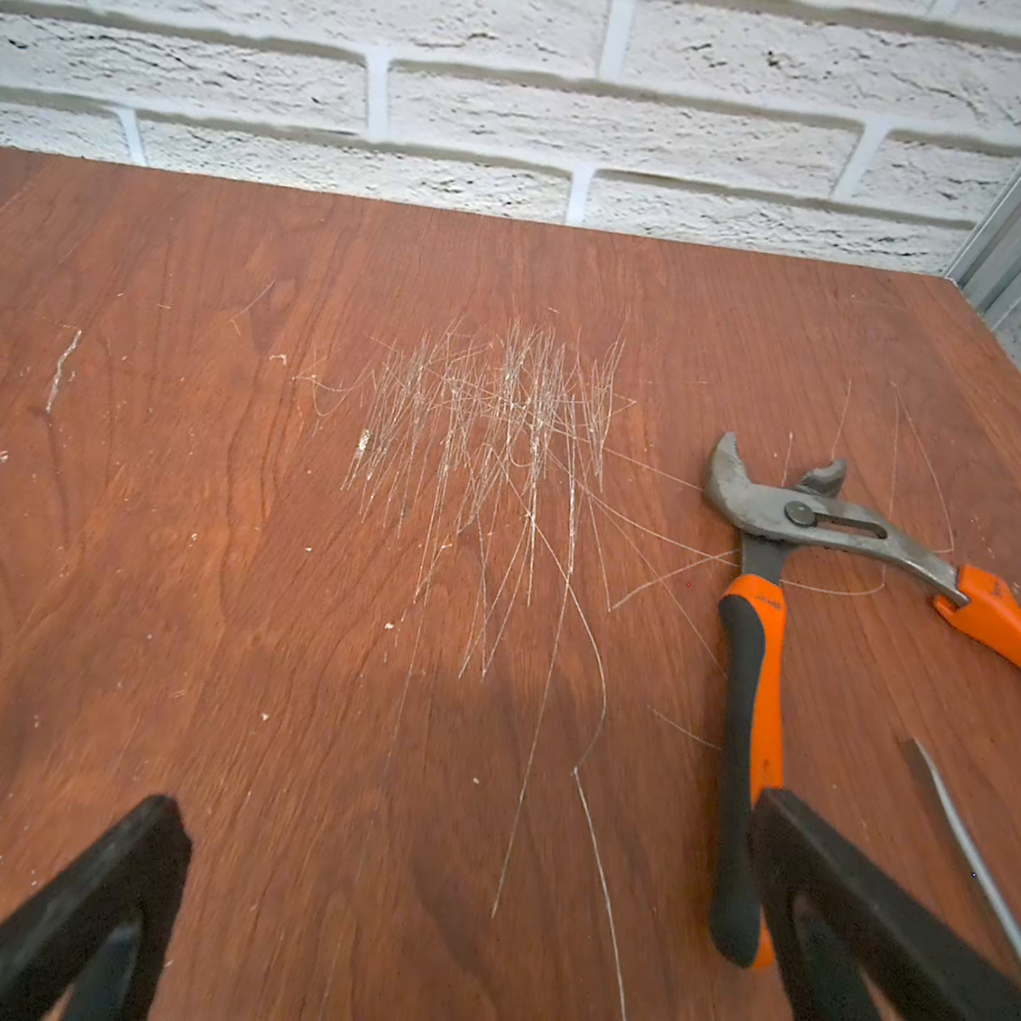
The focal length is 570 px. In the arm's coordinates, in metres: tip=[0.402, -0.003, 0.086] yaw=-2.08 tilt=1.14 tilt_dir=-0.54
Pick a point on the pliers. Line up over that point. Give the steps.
Pliers: at (781, 519)
Going straight down, the gripper lands at: (456, 894)
Error right in the picture: about 0.119 m
Error up in the picture: about 0.113 m
Picture right, in the arm's axes = (cos(yaw), sin(yaw)) = (cos(-2.08), sin(-2.08)) = (-0.487, -0.873)
Picture up, in the arm's axes = (-sin(yaw), cos(yaw)) = (0.873, -0.487)
Move = error right * picture right + error up * picture up = 0.119 * (-0.487, -0.873) + 0.113 * (0.873, -0.487) = (0.041, -0.159) m
Target = tip + move = (0.402, -0.003) + (0.041, -0.159) = (0.443, -0.162) m
Distance to move = sqrt(0.041^2 + (-0.159)^2) = 0.164 m
Lined up before moving (within 0.02 m)? 0.164 >= 0.02, so no
